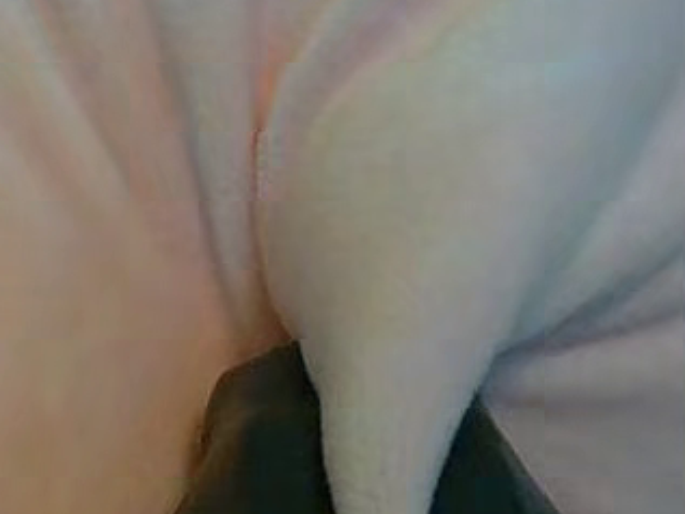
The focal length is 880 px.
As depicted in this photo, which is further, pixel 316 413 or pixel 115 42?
pixel 115 42

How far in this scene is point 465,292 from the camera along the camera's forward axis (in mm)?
72

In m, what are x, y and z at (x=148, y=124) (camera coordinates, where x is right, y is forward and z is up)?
(-0.022, 0.100, 0.015)

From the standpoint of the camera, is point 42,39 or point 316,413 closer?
point 316,413

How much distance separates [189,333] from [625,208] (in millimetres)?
47

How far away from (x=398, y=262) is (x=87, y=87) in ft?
0.157

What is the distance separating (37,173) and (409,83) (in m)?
0.041

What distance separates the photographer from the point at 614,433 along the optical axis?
0.105 metres

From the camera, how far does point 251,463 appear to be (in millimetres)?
65

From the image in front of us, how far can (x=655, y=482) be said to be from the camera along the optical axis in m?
0.113

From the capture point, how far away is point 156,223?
9.8 cm

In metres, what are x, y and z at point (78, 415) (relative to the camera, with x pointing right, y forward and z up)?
(-0.026, 0.085, -0.016)

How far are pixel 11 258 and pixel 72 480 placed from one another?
24 mm

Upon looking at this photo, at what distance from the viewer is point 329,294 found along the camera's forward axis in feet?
0.243

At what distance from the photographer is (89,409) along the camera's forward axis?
0.281 feet

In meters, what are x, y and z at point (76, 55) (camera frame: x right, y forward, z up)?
(-0.031, 0.101, 0.023)

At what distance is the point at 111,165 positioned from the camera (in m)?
0.098

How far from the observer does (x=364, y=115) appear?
0.287 ft

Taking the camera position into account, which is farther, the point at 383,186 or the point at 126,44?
the point at 126,44

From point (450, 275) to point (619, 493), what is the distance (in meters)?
0.053
